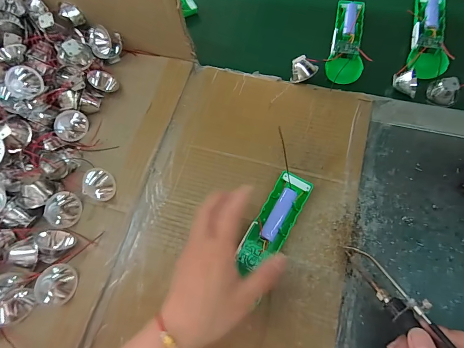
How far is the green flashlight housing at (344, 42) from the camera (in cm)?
44.1
